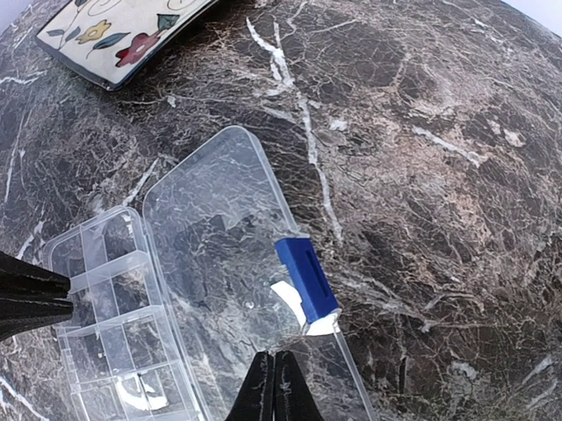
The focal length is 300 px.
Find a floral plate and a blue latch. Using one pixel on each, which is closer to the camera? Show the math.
Floral plate: at (104, 39), depth ≈ 19.1 cm
Blue latch: at (295, 252), depth ≈ 9.6 cm
Comparison: 9.6 < 19.1
Closer to the camera: blue latch
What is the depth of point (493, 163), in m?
0.132
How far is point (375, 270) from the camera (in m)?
0.125
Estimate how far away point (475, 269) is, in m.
0.118
